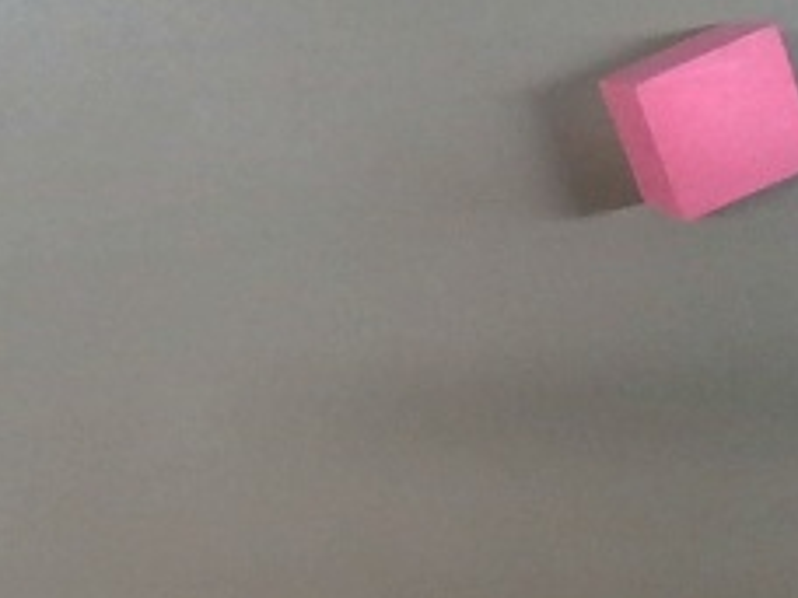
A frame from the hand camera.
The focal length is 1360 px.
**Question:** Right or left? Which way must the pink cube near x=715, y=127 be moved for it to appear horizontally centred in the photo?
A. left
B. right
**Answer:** A. left

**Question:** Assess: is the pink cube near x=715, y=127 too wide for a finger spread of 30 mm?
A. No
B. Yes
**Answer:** B. Yes

